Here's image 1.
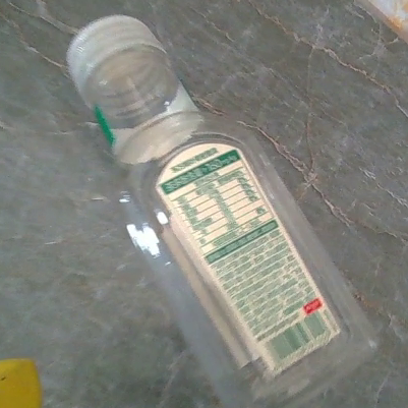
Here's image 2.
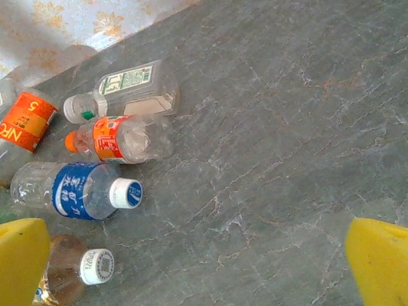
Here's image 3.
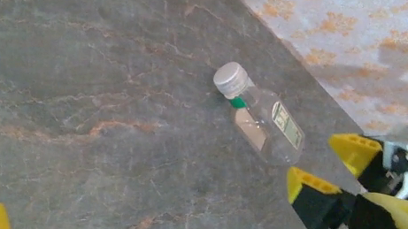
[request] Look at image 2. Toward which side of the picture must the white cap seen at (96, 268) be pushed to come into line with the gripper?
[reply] Right
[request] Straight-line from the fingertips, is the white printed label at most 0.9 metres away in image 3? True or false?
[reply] True
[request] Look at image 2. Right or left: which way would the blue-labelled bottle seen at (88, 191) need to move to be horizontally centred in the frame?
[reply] Right
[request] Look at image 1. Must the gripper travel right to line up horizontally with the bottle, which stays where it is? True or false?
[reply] True
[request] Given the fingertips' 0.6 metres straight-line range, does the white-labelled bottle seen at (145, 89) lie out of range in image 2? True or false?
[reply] False
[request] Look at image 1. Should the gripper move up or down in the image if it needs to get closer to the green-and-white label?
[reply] Up
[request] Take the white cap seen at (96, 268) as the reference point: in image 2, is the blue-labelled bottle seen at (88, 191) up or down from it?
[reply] Up
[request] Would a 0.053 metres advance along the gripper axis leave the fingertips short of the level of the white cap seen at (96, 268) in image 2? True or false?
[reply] True
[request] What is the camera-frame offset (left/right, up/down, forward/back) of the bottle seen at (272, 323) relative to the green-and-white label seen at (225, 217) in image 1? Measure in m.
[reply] 0.015 metres right, 0.033 metres down, 0.007 metres back
